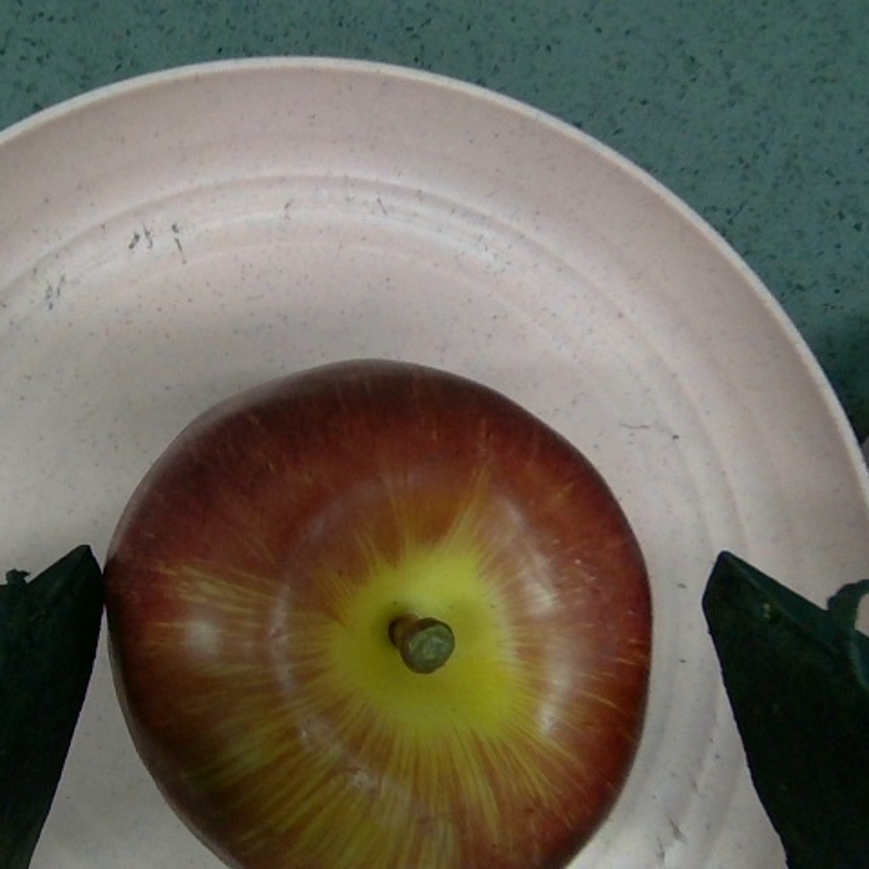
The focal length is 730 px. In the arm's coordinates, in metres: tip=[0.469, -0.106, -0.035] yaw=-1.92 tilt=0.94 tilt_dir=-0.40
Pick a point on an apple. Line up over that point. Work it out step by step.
Apple: pixel (377, 670)
Where the gripper would land: (403, 576)
Offset right in the picture ≈ -0.006 m
Offset up in the picture ≈ -0.015 m
Picture right, in the arm's axes = (cos(yaw), sin(yaw)) = (cos(-1.92), sin(-1.92)) = (-0.342, -0.940)
Picture up, in the arm's axes = (-sin(yaw), cos(yaw)) = (0.940, -0.342)
Move = offset right × picture right + offset up × picture up = -0.006 × (-0.342, -0.940) + (-0.015) × (0.940, -0.342) = (-0.012, 0.011) m
Goal = tip + move = (0.469, -0.106) + (-0.012, 0.011) = (0.457, -0.095) m
Length of the move = √((-0.012)² + 0.011²) = 0.016 m
Lined up before moving (within 0.02 m)? 0.016 < 0.02, so yes
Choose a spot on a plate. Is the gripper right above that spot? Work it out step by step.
Plate: pixel (296, 218)
Where the gripper would land: (403, 576)
Offset right in the picture ≈ -0.017 m
Offset up in the picture ≈ 0.090 m
Picture right, in the arm's axes = (cos(yaw), sin(yaw)) = (cos(-1.92), sin(-1.92)) = (-0.342, -0.940)
Picture up, in the arm's axes = (-sin(yaw), cos(yaw)) = (0.940, -0.342)
Move = offset right × picture right + offset up × picture up = -0.017 × (-0.342, -0.940) + 0.090 × (0.940, -0.342) = (0.090, -0.015) m
Goal = tip + move = (0.469, -0.106) + (0.090, -0.015) = (0.559, -0.121) m
Length of the move = √(0.090² + (-0.015)²) = 0.091 m
Lined up (within 0.02 m)? 0.091 ≥ 0.02, so no
